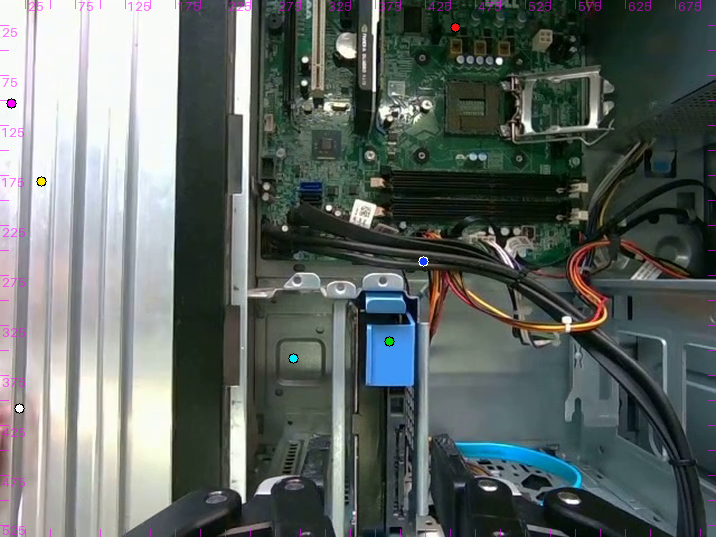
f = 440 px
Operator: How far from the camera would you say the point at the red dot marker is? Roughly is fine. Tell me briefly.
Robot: 33 centimetres or so.
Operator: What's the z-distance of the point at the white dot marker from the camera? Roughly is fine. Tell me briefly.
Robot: Roughly 33 centimetres from the viewpoint.
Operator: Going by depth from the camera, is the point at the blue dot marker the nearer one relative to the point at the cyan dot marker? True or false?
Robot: true
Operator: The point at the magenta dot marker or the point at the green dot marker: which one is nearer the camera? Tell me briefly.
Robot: The point at the green dot marker is in front.
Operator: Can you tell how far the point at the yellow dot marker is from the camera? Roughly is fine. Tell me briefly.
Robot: The camera is 33 centimetres from the point at the yellow dot marker.
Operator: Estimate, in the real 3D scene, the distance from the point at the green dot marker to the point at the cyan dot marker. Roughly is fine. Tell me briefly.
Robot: About 17 centimetres apart.
